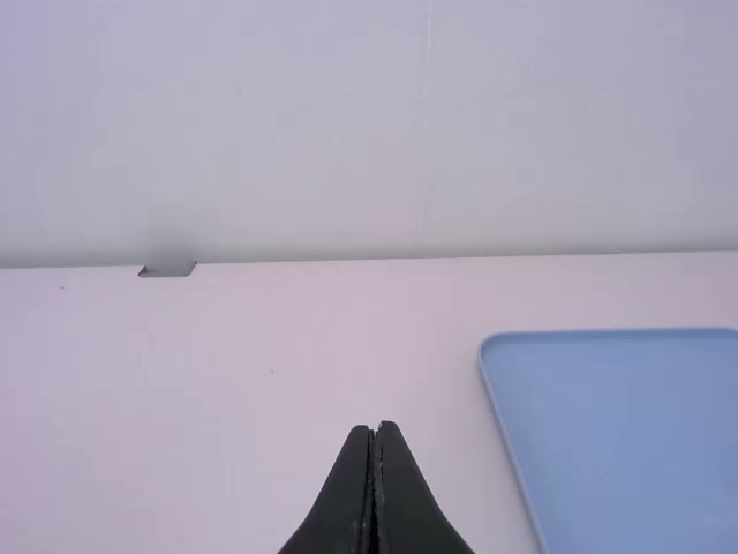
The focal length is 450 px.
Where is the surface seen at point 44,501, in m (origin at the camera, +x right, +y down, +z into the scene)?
(-0.216, 0.145, 0.297)

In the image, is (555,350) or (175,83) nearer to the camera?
(555,350)

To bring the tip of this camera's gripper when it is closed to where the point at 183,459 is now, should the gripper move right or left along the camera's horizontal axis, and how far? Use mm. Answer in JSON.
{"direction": "left", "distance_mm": 135}

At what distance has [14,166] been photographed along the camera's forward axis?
1.774 feet

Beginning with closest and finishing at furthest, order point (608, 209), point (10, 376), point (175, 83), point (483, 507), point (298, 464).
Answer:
point (483, 507) < point (298, 464) < point (10, 376) < point (175, 83) < point (608, 209)

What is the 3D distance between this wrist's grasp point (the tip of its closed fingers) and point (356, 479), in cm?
2.6

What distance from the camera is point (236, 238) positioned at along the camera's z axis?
59.2 cm

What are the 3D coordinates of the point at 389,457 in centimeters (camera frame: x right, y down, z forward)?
(0.3, 2.9, 7.6)

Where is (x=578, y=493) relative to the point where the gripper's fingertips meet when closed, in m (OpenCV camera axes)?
(0.134, 0.102, 0.196)

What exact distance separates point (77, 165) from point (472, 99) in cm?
47.6

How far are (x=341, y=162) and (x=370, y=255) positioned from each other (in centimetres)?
13.0

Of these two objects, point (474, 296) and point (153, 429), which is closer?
point (153, 429)

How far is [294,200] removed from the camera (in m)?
0.57

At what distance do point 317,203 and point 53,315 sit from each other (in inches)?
12.55

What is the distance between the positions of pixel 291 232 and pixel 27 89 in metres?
0.33

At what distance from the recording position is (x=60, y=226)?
1.900 feet

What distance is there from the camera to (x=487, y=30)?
1.574ft

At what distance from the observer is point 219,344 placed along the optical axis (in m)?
0.44

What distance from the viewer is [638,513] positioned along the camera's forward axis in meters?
0.28

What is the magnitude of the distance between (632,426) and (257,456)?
0.919ft

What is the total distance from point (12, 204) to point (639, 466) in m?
0.72

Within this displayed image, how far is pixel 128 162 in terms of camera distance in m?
0.54

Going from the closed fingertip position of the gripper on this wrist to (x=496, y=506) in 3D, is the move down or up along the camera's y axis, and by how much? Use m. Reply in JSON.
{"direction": "down", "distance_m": 0.110}

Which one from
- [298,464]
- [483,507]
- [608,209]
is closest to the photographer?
[483,507]

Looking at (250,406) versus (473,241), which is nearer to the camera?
(250,406)

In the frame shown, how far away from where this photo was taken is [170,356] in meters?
0.42

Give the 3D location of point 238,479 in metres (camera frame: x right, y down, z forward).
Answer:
(-0.091, 0.135, 0.309)
